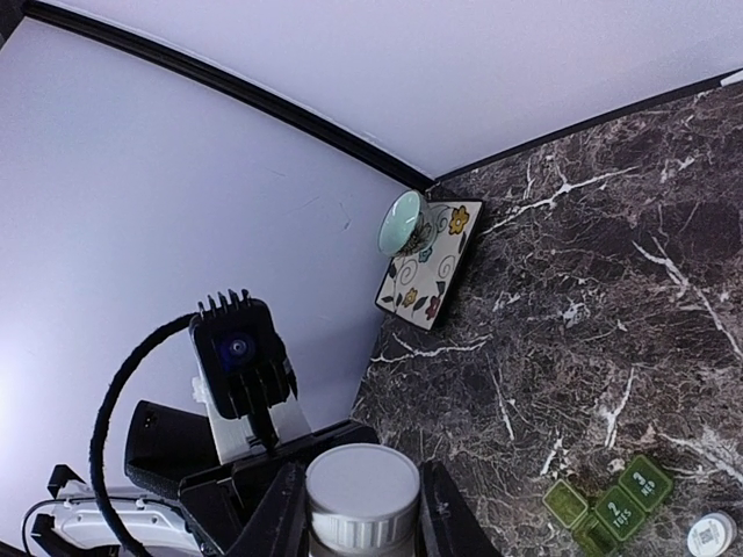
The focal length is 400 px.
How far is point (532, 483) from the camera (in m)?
0.32
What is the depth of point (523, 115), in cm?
50.4
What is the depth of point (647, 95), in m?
0.35
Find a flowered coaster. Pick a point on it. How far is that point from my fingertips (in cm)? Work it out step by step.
Where the fingertips would meet: pixel (362, 481), depth ≈ 9.4 cm
Flowered coaster: pixel (432, 269), depth ≈ 62.0 cm
Ahead = object depth - fingertip depth = 62.0 - 9.4 = 52.6 cm
Right of the fingertips ≈ 11.3 cm
Down from the fingertips ≈ -6.7 cm
Total distance = √(ahead² + right² + down²) = √(52.6² + 11.3² + (-6.7)²) = 54.2 cm
